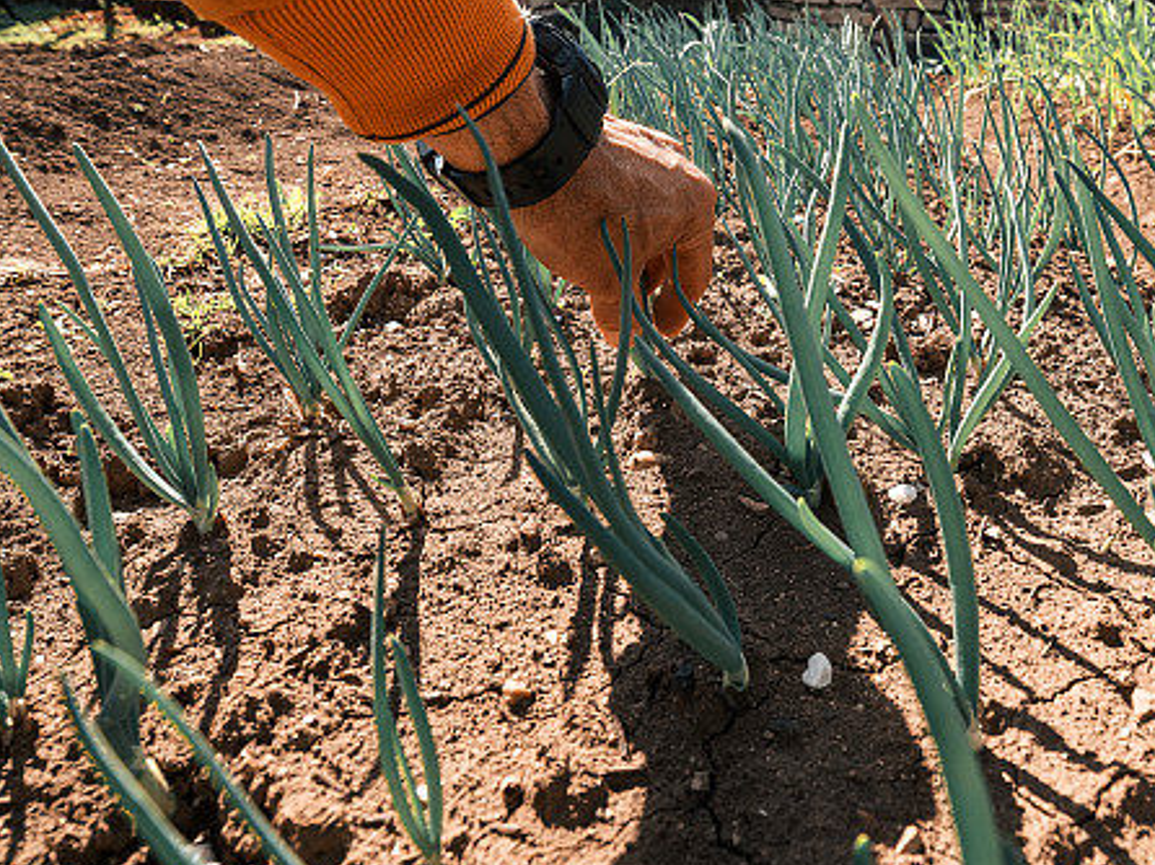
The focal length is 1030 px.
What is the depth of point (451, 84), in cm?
50.2
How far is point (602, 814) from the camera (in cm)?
40.2
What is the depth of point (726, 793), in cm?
40.6
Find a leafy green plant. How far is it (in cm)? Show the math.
Pixel: (571, 418)
Edge pixels: (405, 159), (736, 682)
Apparent size = √((736 - 405)² + (682 - 159)²) = 619 px
True size ≈ 23.5 cm
Distance from the camera = focal length · true size / apparent size = 1030 · 23.5 / 619 = 39.1 cm
